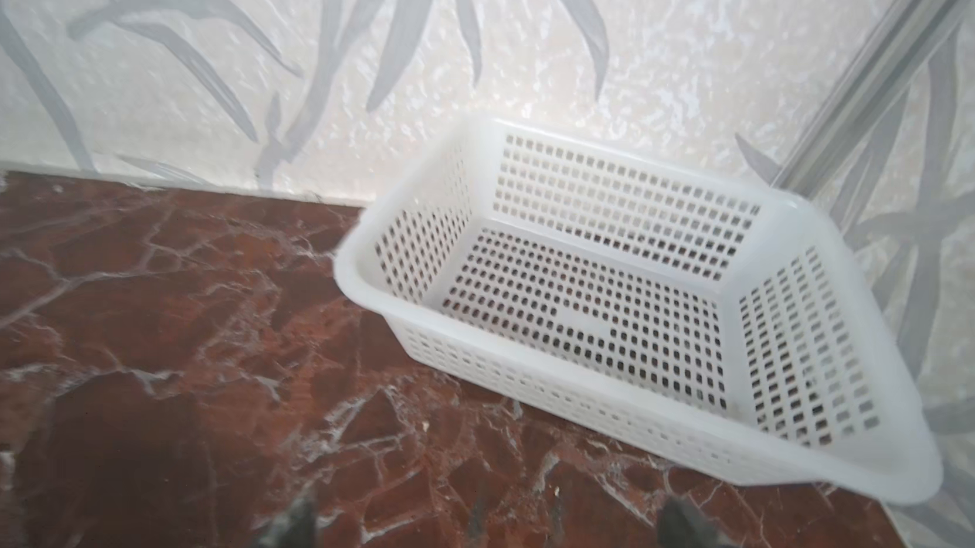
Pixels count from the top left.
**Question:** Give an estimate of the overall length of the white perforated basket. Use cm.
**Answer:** It measures roughly 35.5 centimeters.

